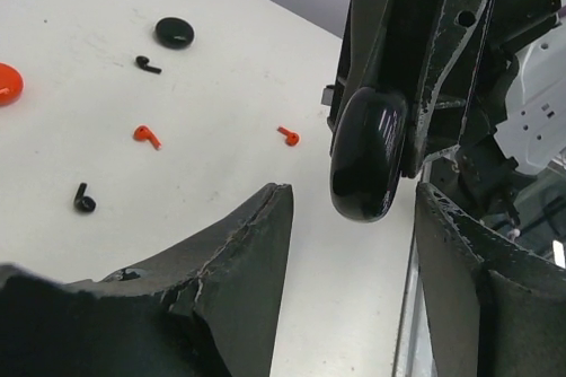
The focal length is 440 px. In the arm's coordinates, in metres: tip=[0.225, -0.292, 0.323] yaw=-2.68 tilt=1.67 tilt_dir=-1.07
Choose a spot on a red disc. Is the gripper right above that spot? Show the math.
Red disc: pixel (6, 80)
Where the gripper would land: (351, 192)
Offset right in the image ≈ -0.259 m
Offset up in the image ≈ 0.251 m
Image right, in the arm's axes = (cos(yaw), sin(yaw)) = (cos(-2.68), sin(-2.68)) = (-0.895, -0.445)
Image up, in the arm's axes = (-sin(yaw), cos(yaw)) = (0.445, -0.895)
Move = offset right · image right + offset up · image up = -0.259 · (-0.895, -0.445) + 0.251 · (0.445, -0.895) = (0.344, -0.109) m
New position = tip + move = (0.225, -0.292) + (0.344, -0.109) = (0.569, -0.401) m
Distance to move = √(0.344² + (-0.109)²) = 0.361 m
Lined up (within 0.02 m)? 0.361 ≥ 0.02, so no
